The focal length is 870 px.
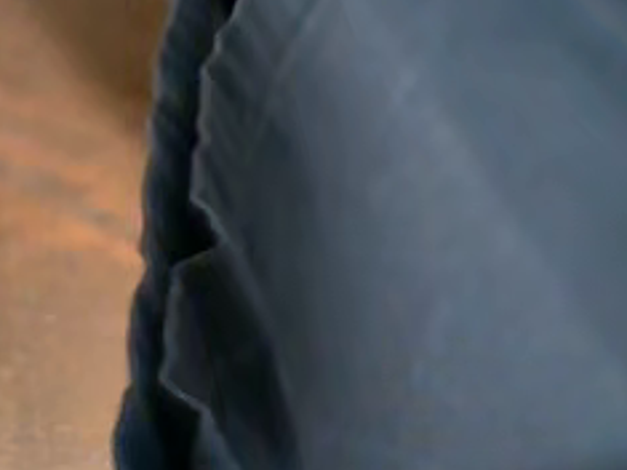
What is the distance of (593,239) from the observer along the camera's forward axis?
327 mm

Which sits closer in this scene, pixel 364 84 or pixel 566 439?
pixel 364 84

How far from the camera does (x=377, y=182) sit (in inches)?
11.53

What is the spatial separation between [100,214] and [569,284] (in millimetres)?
169

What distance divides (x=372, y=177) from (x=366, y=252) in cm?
2.5

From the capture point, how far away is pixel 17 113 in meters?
0.250

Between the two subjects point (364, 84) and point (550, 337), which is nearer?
point (364, 84)

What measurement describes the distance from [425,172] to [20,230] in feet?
0.443

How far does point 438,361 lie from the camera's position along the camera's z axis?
11.69 inches

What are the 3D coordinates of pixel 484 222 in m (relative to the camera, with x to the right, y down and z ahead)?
(0.058, -0.004, 0.308)

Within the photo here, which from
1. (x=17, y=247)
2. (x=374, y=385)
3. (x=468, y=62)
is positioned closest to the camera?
(x=17, y=247)

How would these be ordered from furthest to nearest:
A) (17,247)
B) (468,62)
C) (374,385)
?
(468,62) > (374,385) > (17,247)

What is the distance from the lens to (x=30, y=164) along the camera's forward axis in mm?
251

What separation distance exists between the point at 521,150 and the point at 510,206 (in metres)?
0.021

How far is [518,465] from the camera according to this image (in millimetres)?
307

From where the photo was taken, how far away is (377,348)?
0.289 m

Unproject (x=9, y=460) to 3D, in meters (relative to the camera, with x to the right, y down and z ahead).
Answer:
(-0.088, 0.065, 0.240)

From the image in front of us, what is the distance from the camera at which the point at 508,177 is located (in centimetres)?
31.4

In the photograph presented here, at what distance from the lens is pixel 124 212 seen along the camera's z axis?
0.262 m

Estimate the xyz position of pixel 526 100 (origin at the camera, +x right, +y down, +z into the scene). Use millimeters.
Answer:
(74, -47, 320)

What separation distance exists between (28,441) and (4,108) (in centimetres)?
9.8

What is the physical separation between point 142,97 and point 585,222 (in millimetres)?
166
